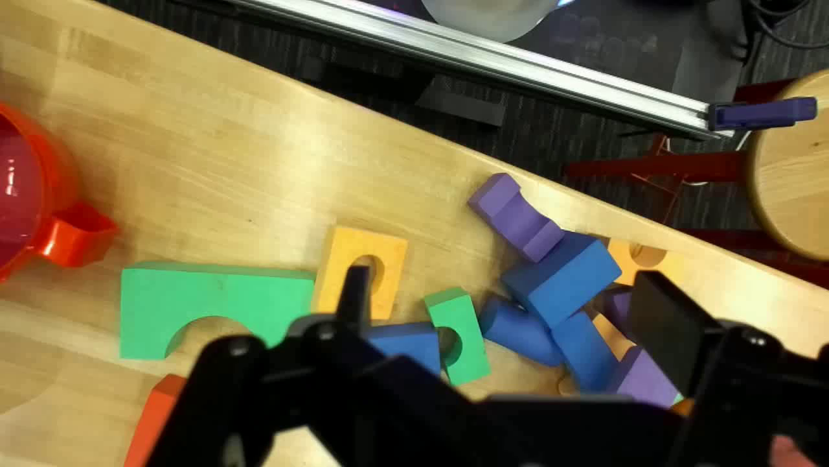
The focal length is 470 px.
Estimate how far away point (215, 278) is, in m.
0.395
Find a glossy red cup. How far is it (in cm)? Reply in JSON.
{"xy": [55, 181], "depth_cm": 34.6}
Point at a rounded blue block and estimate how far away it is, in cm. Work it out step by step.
Pixel: (518, 331)
Edge pixels: (481, 311), (558, 347)
Apparent size = √((558 - 481)² + (347 - 311)²) = 85 px
Actual size ≈ 7.4 cm
Distance = focal length · actual size / apparent size = 470 · 7.4 / 85 = 40.9 cm
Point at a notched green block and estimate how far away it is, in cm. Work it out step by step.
Pixel: (470, 338)
Edge pixels: (445, 291), (471, 381)
Apparent size = √((471 - 445)² + (381 - 291)²) = 94 px
Actual size ≈ 8.3 cm
Distance = focal length · actual size / apparent size = 470 · 8.3 / 94 = 41.5 cm
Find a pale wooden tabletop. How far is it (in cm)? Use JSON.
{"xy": [227, 155], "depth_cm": 42.2}
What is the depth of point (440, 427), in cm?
7.8
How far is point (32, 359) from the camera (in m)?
0.416
